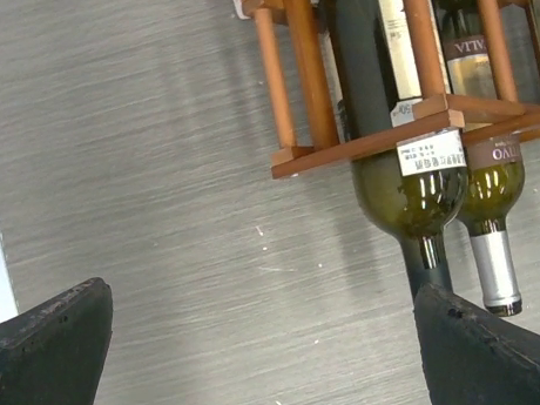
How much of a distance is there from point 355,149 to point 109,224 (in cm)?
28.4

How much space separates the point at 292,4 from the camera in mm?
344

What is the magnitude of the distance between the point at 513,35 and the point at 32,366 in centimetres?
53.5

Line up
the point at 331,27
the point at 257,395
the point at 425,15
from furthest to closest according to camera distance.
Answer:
1. the point at 257,395
2. the point at 331,27
3. the point at 425,15

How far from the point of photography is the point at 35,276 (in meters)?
0.486

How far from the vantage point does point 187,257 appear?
0.489 meters

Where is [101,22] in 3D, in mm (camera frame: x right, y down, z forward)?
(-166, -176, 505)

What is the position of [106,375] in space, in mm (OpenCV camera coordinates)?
(-157, 166, 479)

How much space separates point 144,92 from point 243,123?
10.1 centimetres

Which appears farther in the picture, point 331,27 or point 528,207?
point 528,207

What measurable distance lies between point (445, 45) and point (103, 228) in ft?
1.130

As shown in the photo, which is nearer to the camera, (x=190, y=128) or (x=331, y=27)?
(x=331, y=27)

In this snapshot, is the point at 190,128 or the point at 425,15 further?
the point at 190,128

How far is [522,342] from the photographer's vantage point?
9.4 centimetres

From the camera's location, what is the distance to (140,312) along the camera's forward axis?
1.588 feet

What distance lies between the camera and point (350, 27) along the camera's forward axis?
331 mm

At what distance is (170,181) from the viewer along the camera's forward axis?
0.494m

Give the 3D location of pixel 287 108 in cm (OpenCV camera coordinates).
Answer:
(1.1, -6.2, 33.9)

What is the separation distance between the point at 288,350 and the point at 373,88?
27.2cm

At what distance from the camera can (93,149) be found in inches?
19.51

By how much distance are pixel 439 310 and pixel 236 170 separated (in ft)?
1.259

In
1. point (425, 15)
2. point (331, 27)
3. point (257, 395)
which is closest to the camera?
point (425, 15)

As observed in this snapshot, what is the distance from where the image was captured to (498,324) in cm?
10.4
